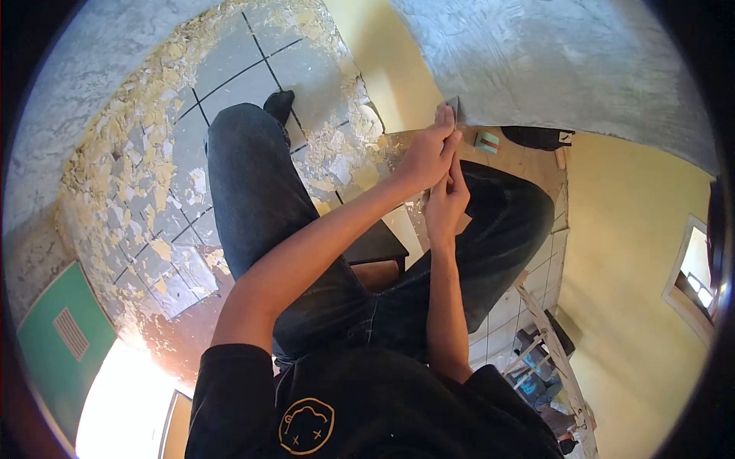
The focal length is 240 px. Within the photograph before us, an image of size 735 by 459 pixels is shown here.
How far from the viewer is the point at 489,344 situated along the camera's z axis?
4.396ft

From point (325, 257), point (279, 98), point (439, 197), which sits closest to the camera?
point (325, 257)

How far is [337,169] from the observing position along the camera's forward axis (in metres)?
0.77

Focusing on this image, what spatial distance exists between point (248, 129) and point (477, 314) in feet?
1.60

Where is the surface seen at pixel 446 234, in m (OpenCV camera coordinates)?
(0.121, 0.000, 0.333)

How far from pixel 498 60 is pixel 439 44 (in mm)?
115

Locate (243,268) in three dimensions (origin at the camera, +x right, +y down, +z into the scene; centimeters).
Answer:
(-16.1, 4.5, 28.3)

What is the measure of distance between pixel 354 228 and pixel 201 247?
0.80m

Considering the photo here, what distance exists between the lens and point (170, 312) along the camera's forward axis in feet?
2.77

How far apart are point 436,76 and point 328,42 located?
0.52 meters

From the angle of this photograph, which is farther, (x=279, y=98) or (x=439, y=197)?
(x=279, y=98)

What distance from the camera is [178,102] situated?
54.0 cm

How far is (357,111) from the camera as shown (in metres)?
0.71

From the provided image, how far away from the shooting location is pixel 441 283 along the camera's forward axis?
0.34m

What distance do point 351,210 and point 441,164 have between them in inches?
5.61

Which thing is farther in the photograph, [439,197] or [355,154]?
[355,154]

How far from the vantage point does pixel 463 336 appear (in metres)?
0.36

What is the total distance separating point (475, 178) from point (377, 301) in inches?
14.26

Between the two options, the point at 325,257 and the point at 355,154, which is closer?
the point at 325,257

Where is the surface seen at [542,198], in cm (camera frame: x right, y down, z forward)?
(36.1, -7.4, 37.2)

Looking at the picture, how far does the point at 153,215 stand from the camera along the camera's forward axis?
666mm

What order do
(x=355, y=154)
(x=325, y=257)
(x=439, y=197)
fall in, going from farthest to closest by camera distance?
(x=355, y=154) → (x=439, y=197) → (x=325, y=257)

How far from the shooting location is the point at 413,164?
0.30 meters
